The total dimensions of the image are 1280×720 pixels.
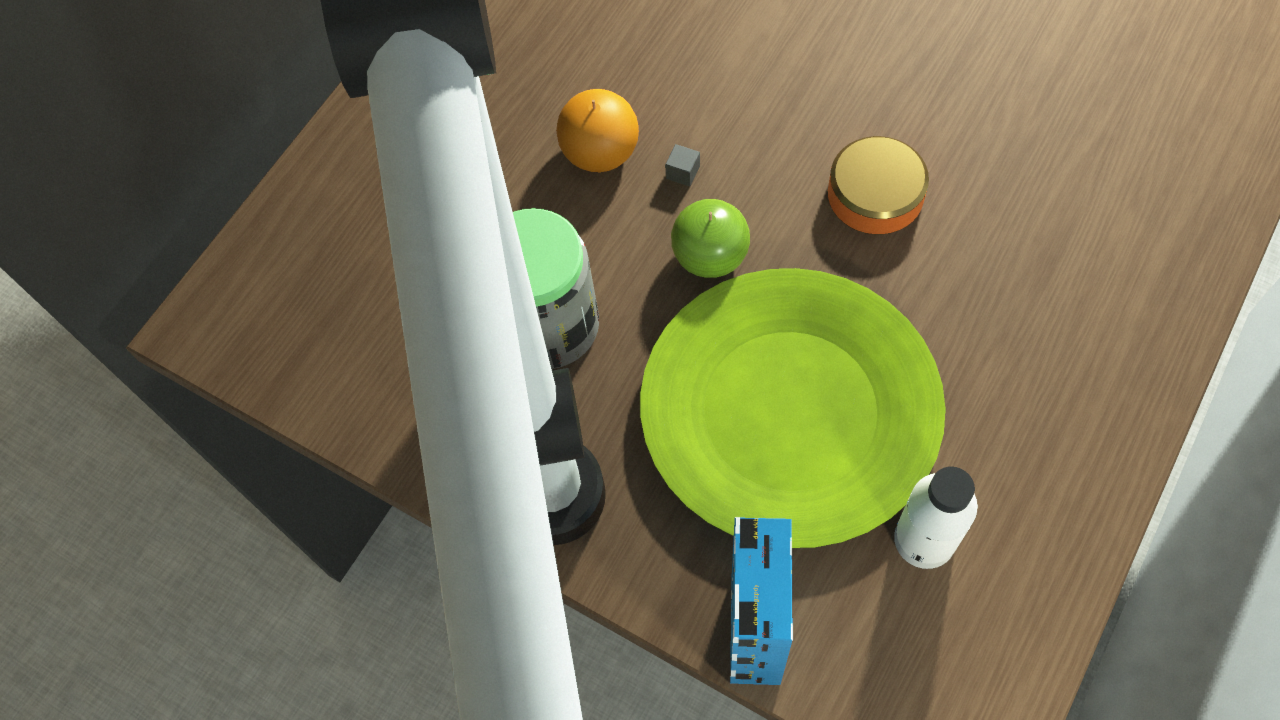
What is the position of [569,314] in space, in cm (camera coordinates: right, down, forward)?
(-5.6, -3.6, 97.8)

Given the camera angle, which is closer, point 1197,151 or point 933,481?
point 933,481

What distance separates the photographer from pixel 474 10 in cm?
54.9

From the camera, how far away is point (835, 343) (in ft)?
3.431

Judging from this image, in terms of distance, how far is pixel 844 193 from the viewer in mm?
1071

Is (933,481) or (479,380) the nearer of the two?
(479,380)

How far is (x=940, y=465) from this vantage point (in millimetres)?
1000

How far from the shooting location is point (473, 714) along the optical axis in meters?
0.485

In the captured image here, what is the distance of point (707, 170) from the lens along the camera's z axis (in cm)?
113.0

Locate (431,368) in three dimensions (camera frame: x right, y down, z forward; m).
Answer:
(-0.087, 0.004, 0.515)

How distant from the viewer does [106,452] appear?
6.479 feet

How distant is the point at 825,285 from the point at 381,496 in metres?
0.412

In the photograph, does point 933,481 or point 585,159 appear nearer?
point 933,481

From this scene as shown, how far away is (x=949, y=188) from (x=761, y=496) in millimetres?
339

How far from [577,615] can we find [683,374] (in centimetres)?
88.0

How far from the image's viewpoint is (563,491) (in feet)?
3.067

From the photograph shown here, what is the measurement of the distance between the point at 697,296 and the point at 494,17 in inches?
14.53
